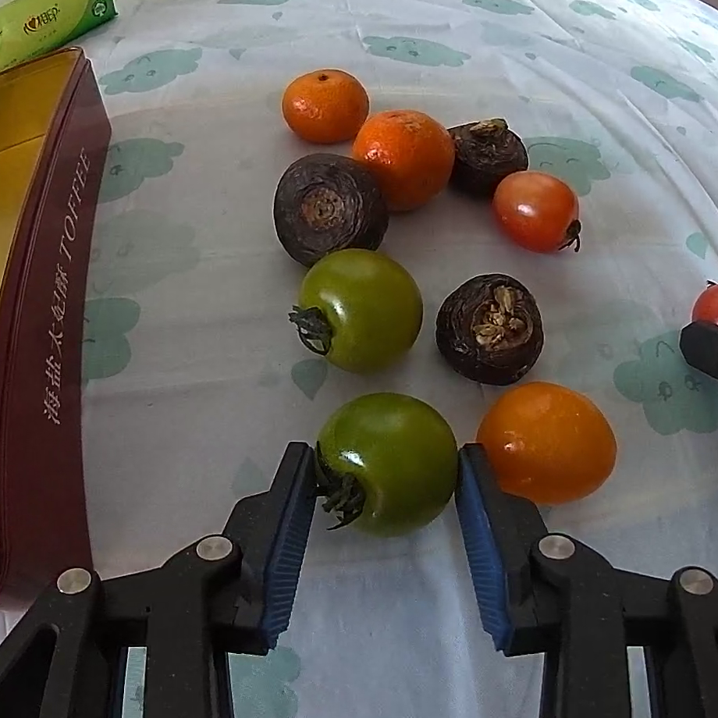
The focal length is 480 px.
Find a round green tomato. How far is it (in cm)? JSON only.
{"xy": [390, 463], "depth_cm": 10.8}
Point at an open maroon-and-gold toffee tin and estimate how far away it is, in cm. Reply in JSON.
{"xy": [62, 303], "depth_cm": 13.5}
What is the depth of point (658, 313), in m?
0.176
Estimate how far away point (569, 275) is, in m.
0.181
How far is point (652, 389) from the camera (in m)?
0.159
